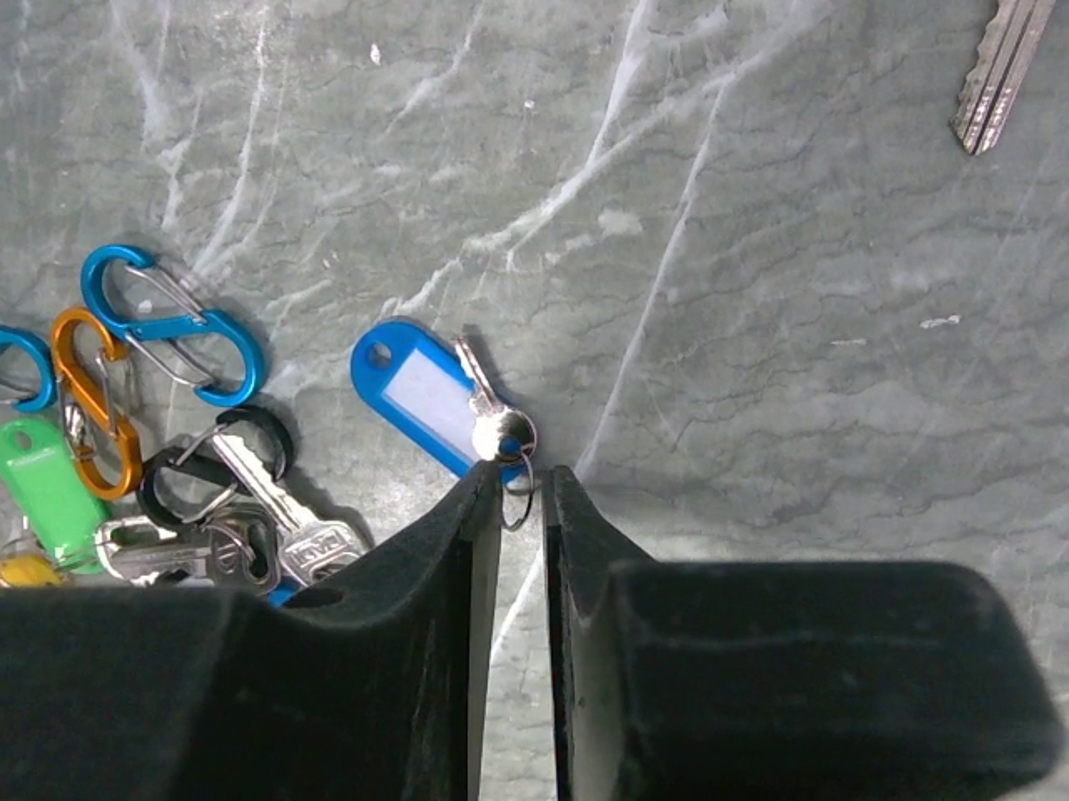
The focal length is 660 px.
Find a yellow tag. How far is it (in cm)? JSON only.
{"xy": [24, 571], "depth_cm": 19.7}
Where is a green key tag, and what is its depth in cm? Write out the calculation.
Position in the image: (64, 513)
Endpoints: (10, 422), (99, 571)
Size in pixels = sqrt((99 - 10)^2 + (571 - 422)^2) = 174 px
True size: about 4.8 cm
Distance from the camera = focal length * true size / size in pixels = 660 * 4.8 / 174 = 18.2 cm
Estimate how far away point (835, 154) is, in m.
0.125
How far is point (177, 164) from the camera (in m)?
0.153
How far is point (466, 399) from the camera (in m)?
0.154
